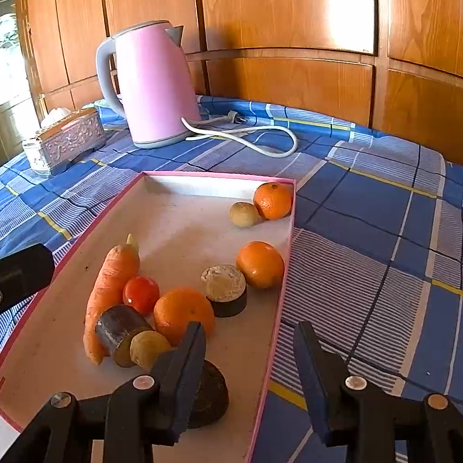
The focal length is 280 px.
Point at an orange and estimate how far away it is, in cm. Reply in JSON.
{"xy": [261, 265], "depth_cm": 20.3}
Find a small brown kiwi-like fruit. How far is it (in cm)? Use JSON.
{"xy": [243, 213], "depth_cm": 26.7}
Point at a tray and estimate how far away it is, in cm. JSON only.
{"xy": [176, 215], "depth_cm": 29.8}
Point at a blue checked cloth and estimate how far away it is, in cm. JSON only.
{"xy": [432, 275], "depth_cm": 22.6}
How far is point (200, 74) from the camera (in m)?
0.56
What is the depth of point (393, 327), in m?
0.19
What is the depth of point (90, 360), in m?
0.17
